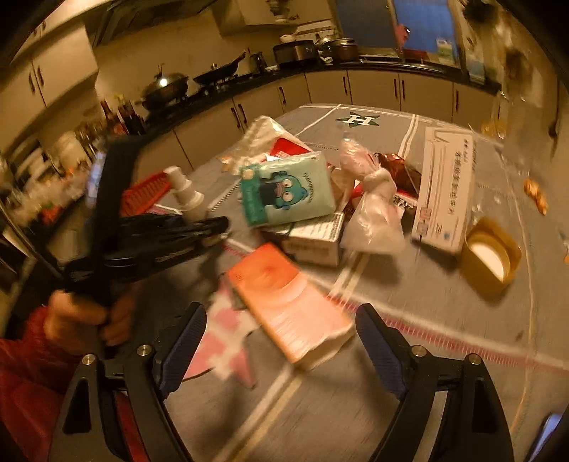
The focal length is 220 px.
Is the camera closer to the surface at (380, 174) than to the surface at (204, 136)? Format: JSON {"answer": true}
From this vantage point, how far off is the teal packet at (286, 192)? I need it in cm. Format: JSON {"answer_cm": 17}
What's the distance from my viewpoint to the surface at (204, 418)? I need it in cm. Format: JSON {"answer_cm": 12}
The surface at (378, 210) vs the surface at (191, 76): is the first one farther from the camera? Format: JSON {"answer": false}
Which one is more distant from the lens: the surface at (354, 103) or the surface at (238, 160)? Format: JSON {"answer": "surface at (354, 103)"}
